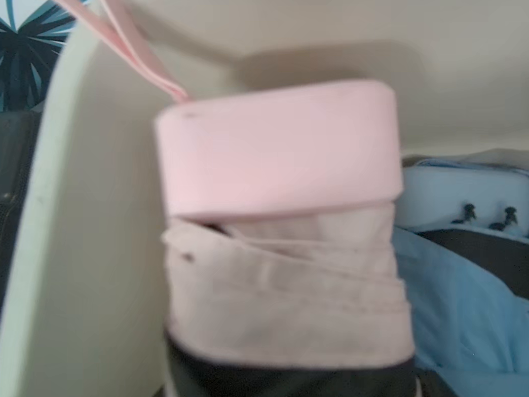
1. Would a depth camera at this viewpoint give the pink umbrella at pixel (276, 155) a greater depth reading than the blue umbrella at pixel (482, 314)?
no
2. If I flick the blue umbrella at pixel (482, 314) sideways toward whichever left-or-right border of the image is farthest, does it go left or right?
left
3. Pushed sideways the short way to the frame's border, which border does the blue umbrella at pixel (482, 314) hit, left or right?
right
